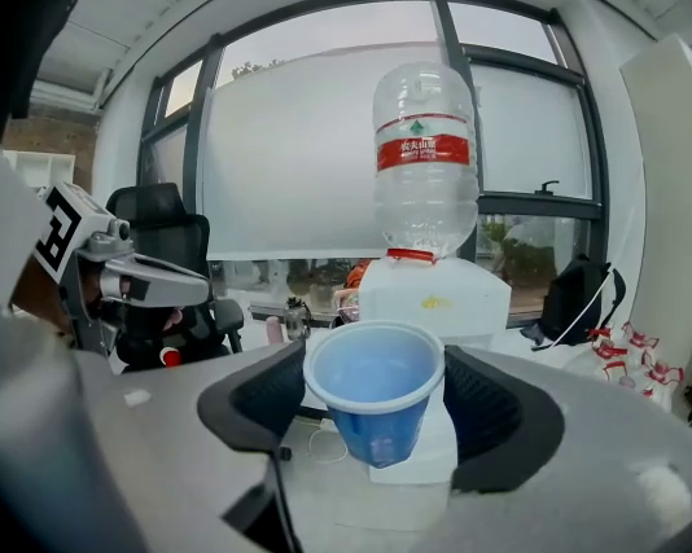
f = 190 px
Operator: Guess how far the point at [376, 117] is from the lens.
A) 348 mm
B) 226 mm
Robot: A
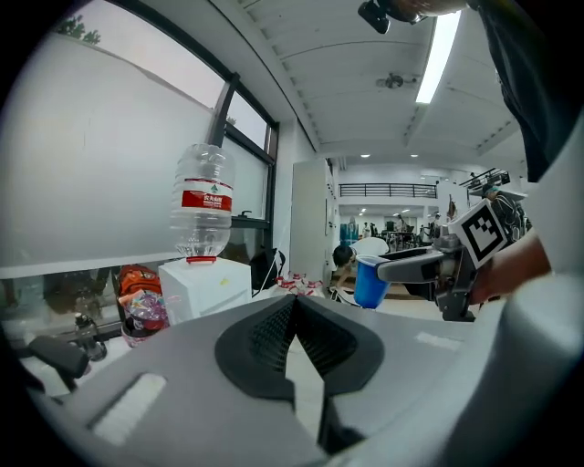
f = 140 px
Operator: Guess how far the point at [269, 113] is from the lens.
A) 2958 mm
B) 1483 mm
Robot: B
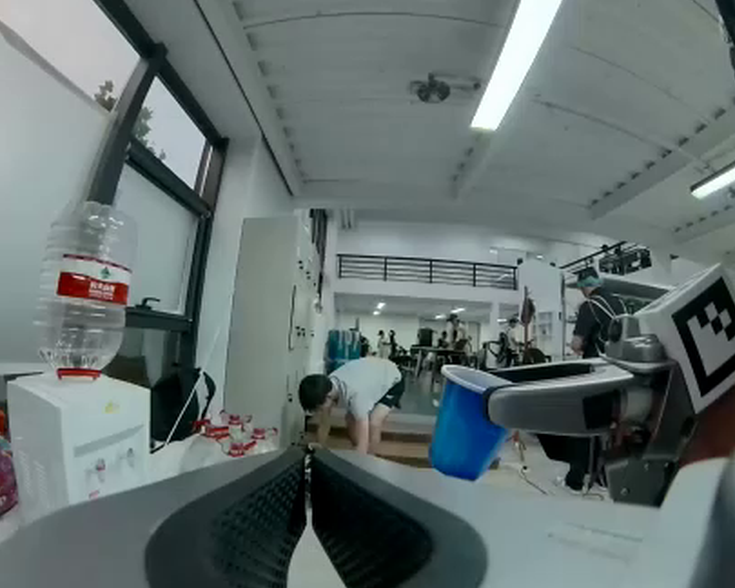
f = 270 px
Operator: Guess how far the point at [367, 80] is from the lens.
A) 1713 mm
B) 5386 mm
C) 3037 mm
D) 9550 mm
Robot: A
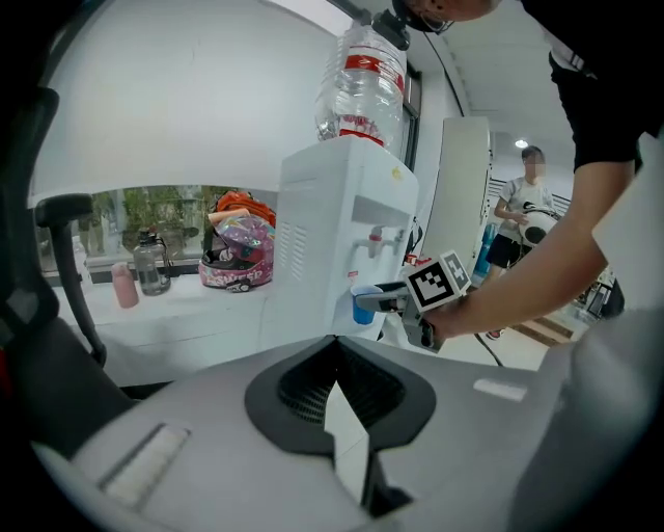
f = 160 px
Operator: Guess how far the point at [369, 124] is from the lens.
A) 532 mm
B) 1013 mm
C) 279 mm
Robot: C
